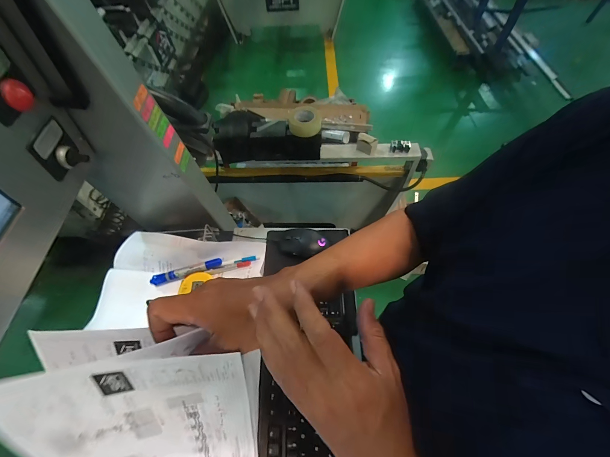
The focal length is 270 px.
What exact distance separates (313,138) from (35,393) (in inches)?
39.97

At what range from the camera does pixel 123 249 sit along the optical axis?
54.7 centimetres

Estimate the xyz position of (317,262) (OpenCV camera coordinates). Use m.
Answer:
(0.015, 0.039, 0.306)

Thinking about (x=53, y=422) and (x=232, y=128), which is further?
(x=232, y=128)

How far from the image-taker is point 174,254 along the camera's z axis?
1.749 ft

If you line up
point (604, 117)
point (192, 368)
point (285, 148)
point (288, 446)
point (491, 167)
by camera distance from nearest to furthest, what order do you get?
point (604, 117)
point (192, 368)
point (491, 167)
point (288, 446)
point (285, 148)

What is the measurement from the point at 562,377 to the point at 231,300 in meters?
0.25

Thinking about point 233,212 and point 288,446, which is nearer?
point 288,446

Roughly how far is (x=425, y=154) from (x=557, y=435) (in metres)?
1.14

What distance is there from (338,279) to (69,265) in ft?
7.19

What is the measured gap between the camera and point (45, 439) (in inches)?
10.09

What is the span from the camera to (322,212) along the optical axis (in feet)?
5.51

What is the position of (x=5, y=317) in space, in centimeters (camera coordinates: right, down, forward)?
(-33.1, 9.8, 29.4)

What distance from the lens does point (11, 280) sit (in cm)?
30.6

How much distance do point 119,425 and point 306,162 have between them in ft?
3.91

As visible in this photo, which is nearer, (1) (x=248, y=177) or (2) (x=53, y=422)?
(2) (x=53, y=422)

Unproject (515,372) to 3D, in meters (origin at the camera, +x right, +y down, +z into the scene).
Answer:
(0.149, 0.102, 0.189)

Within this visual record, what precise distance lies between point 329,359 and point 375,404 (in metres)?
0.05

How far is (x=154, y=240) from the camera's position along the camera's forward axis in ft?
1.77

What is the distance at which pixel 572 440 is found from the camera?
155mm

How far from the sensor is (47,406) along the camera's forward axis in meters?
0.23

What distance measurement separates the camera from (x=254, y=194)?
59.40 inches

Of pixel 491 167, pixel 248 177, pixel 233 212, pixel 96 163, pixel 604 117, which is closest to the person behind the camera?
pixel 604 117
